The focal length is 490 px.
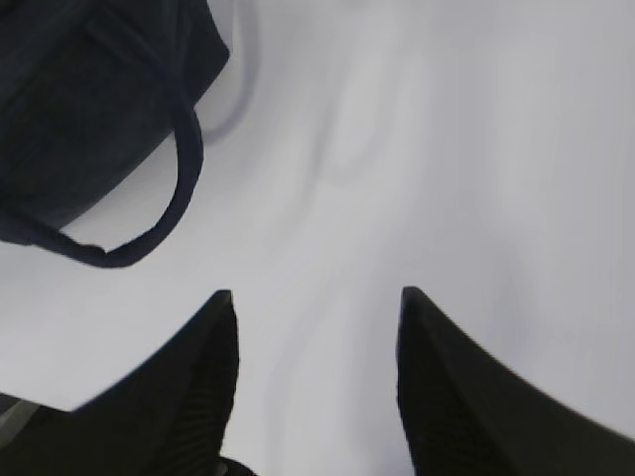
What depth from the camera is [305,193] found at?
412 mm

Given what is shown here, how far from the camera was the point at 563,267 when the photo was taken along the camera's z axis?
41.5 cm

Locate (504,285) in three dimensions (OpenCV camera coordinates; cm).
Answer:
(15.6, 5.5, 41.3)

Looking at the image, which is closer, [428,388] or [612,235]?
[428,388]

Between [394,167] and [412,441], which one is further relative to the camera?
[394,167]

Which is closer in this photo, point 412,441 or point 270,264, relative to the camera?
point 412,441

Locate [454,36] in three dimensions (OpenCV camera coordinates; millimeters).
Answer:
(118, -161, 429)

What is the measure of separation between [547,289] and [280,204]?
23.6cm

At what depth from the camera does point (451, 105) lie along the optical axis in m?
0.423

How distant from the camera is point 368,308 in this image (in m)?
0.407

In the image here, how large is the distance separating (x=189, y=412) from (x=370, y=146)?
359 mm

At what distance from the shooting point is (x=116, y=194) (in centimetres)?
40.7

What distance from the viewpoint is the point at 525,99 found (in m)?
0.426

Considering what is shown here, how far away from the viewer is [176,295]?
0.403 metres

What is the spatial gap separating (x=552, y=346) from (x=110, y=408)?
1.358ft

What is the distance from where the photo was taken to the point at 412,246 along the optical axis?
1.352 feet

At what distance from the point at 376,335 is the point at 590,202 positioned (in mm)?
216

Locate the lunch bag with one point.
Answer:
[80, 110]
